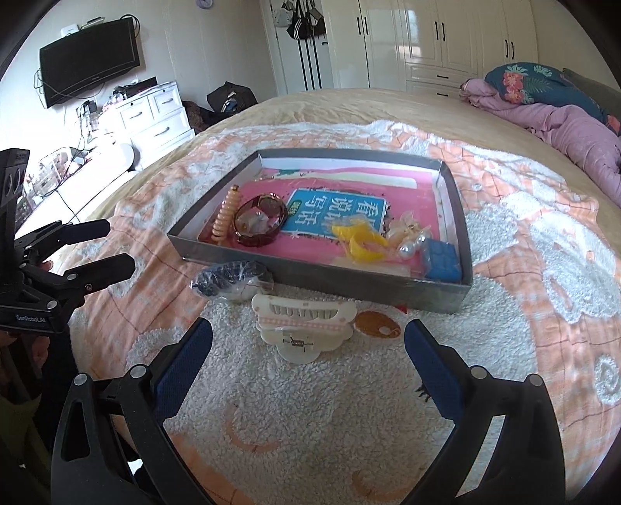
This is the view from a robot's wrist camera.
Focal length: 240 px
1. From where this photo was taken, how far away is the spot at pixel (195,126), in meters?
1.41 meters
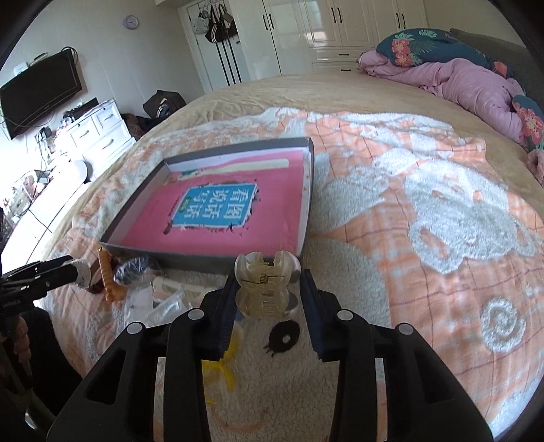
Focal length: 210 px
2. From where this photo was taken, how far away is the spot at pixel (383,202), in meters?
0.23 meters
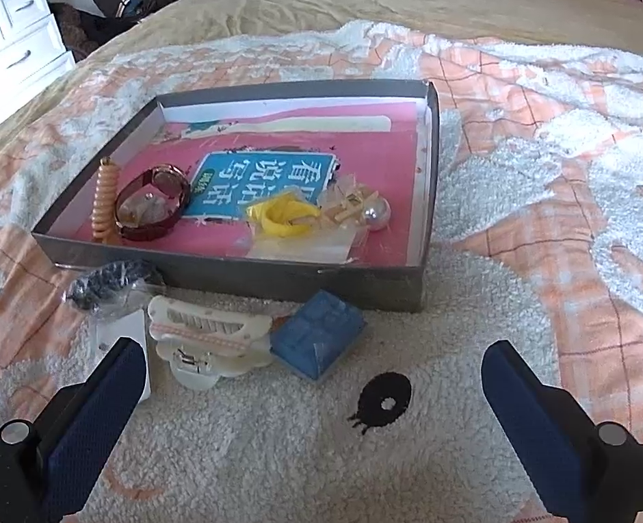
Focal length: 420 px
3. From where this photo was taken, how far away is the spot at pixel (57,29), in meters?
1.32 meters
